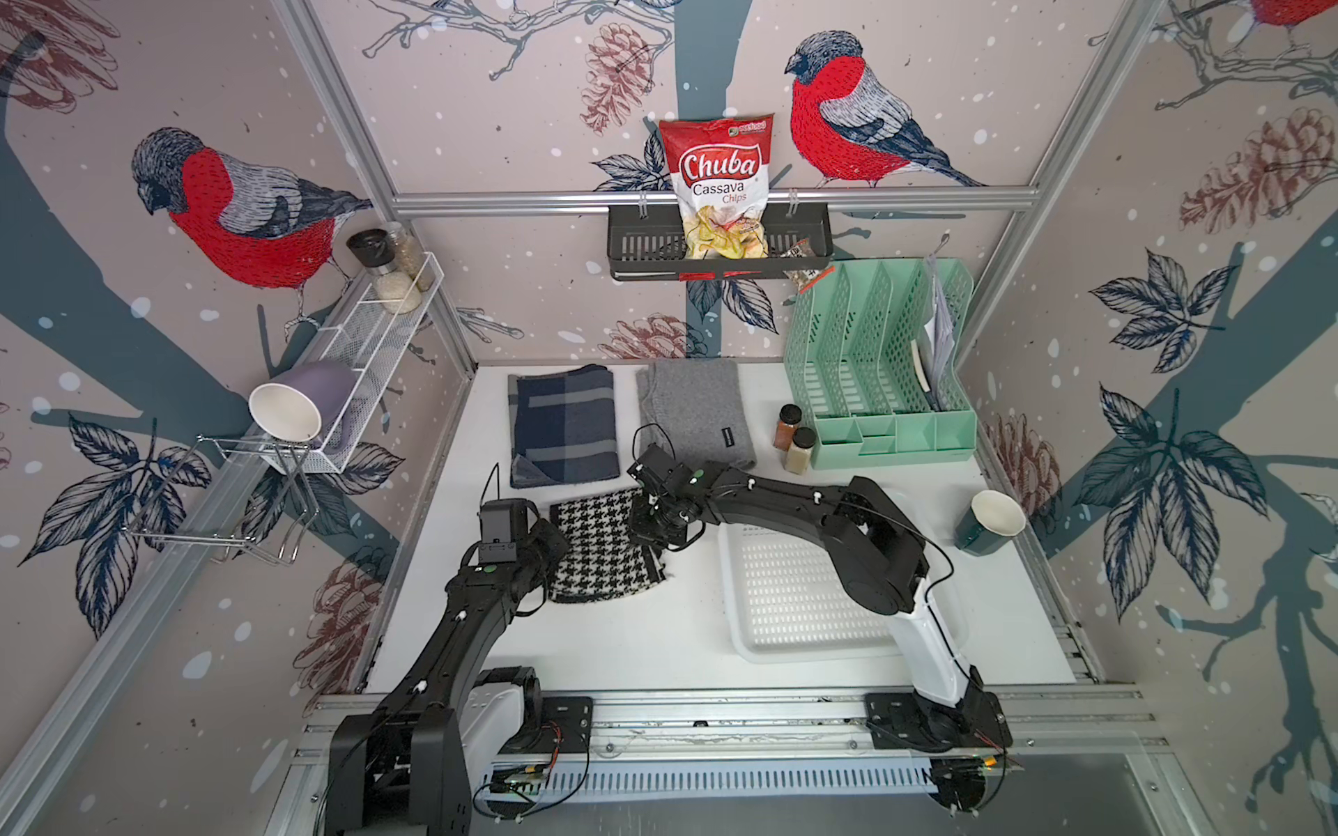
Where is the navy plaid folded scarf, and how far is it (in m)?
(562, 423), 1.094 m
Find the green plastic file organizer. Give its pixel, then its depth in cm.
(871, 350), 111.3 cm
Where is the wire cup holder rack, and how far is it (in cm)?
(255, 494), 68.5 cm
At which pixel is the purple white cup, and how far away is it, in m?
(300, 403), 0.615 m
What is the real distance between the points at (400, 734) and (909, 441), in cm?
94.9
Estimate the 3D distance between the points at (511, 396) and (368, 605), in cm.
48.0
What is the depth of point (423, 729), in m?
0.410
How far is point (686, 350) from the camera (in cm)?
127.0
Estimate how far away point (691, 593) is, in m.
0.878
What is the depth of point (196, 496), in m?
0.598
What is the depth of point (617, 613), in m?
0.864
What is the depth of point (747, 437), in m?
1.044
